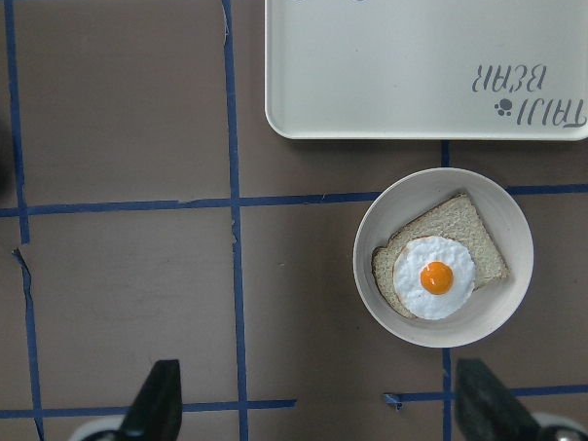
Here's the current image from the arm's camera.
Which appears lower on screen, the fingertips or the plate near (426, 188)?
The fingertips
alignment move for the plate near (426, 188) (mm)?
147 millimeters to the right, 42 millimeters up
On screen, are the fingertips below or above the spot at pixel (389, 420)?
Above
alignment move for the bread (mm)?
178 millimeters to the right, 8 millimeters up
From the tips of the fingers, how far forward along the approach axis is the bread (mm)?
About 340 millimeters
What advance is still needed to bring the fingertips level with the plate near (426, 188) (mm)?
About 345 millimeters
